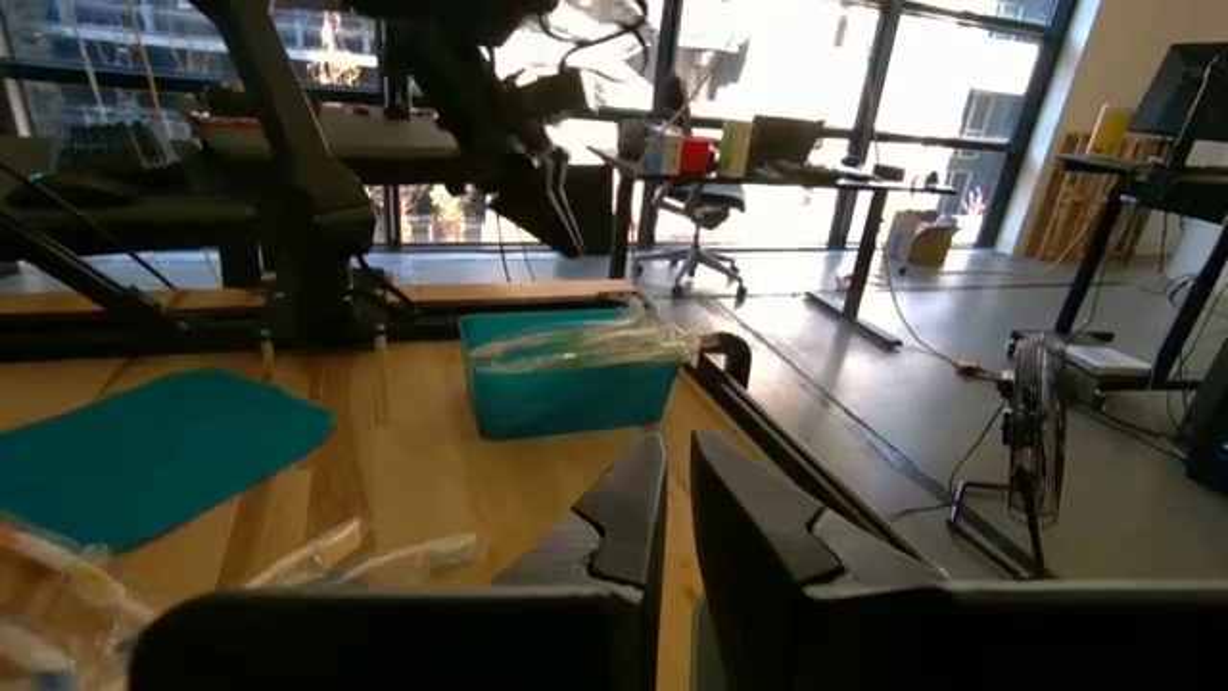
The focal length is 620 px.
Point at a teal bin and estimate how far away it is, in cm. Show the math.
Position in the image: (530, 404)
Edge pixels: (469, 378), (678, 364)
Size in pixels = sqrt((678 - 469)^2 + (378 - 364)^2) = 209 px
True size ≈ 17.6 cm
Depth = focal length * true size / size in pixels = 620 * 17.6 / 209 = 52.2 cm
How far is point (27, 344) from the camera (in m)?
0.56
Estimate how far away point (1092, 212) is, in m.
4.58
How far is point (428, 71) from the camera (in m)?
0.46
